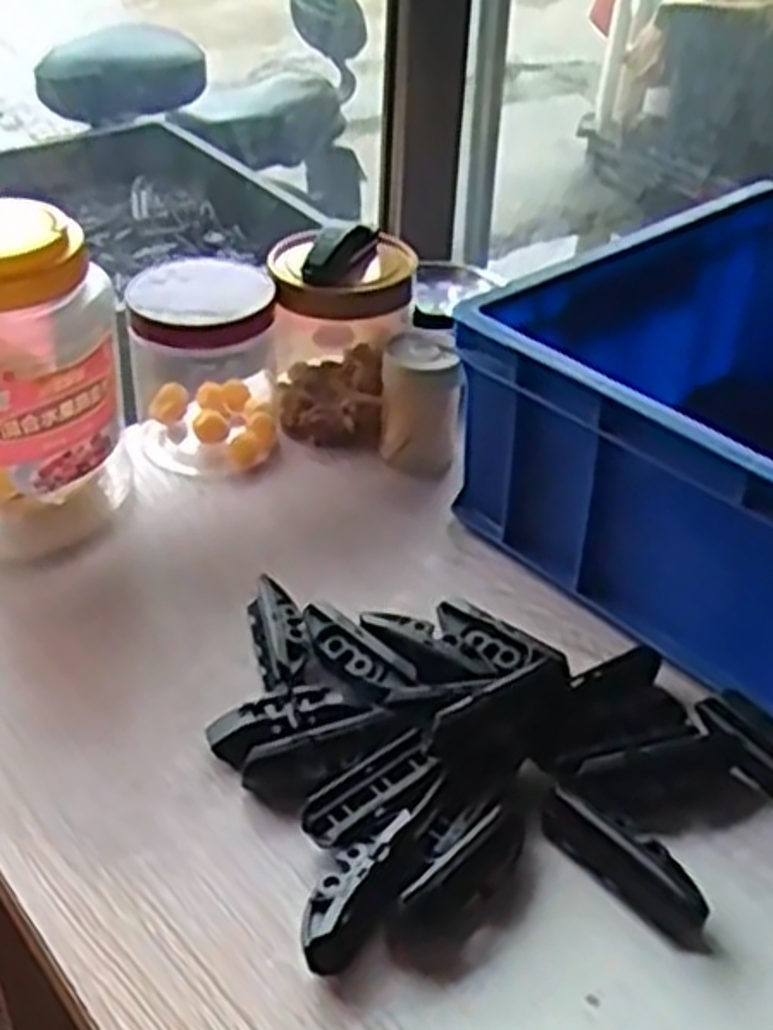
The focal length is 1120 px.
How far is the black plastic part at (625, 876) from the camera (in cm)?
43.2
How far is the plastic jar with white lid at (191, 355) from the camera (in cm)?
66.2
